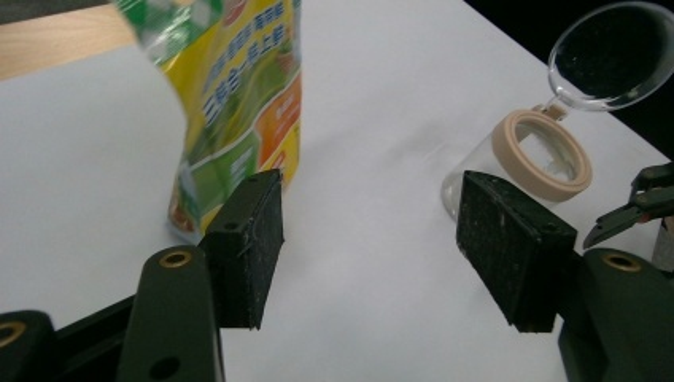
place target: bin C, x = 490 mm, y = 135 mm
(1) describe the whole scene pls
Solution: A black two-finger gripper is open above a white surface, with nothing between its fingers. A colorful yellow, green and orange pouch stands behind the left finger, and a clear jar with a peach-colored rim and its lid flipped open sits behind the right one. A strip of light wood shows at the top left, and the area past the surface at the top right is dark.
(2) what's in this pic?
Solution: A wrist or gripper camera view of two black gripper fingers over a white surface, with a yellow and green printed pouch on the left and an open clear jar on the right.
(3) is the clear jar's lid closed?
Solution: No, it's open.
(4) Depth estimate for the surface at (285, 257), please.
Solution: 25.7 centimeters
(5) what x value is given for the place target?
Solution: 490 mm
